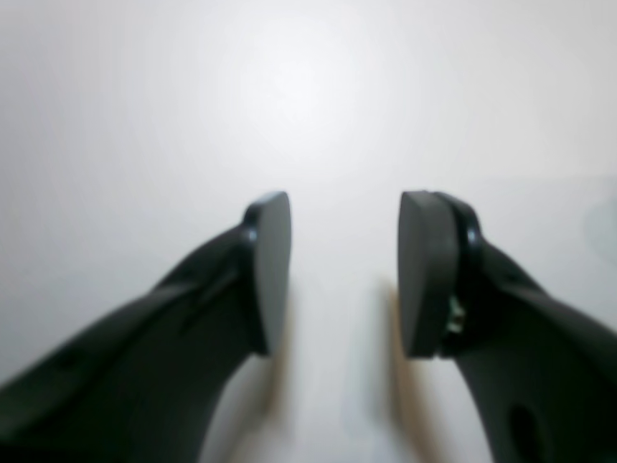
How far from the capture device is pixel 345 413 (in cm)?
14.0

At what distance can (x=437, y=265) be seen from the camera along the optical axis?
7.8cm

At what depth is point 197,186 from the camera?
155mm

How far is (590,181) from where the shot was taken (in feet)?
0.495

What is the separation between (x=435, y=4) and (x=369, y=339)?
0.144m

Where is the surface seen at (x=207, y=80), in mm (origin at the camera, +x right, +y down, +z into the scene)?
(-39, -60, 162)

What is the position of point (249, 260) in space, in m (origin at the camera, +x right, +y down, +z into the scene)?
(-0.012, 0.006, 0.085)

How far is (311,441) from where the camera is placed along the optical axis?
0.459ft

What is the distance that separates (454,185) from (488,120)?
32 mm

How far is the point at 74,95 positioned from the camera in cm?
16.2

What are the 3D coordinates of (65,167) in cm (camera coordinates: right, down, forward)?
(-9.1, -2.4, 15.7)

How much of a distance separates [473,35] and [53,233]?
0.606 ft

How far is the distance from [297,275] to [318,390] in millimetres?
43

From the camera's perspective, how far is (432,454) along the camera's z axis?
137mm

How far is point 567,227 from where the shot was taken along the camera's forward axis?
147 millimetres

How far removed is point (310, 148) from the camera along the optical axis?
0.513ft

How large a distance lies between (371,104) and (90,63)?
4.42 inches

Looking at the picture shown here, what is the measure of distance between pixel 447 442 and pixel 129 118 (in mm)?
173
